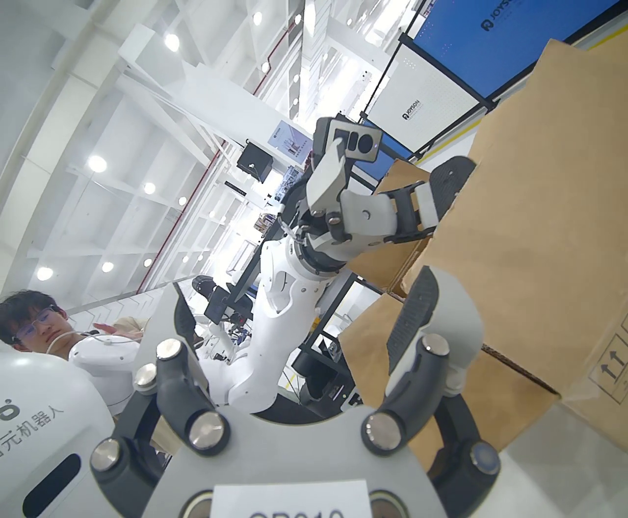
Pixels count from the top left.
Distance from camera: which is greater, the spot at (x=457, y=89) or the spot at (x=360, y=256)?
the spot at (x=457, y=89)
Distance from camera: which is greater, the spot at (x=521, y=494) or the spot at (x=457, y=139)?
the spot at (x=457, y=139)
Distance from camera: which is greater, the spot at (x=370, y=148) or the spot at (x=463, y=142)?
the spot at (x=463, y=142)
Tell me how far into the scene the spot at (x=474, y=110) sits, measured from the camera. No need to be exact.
roughly 2.4 metres
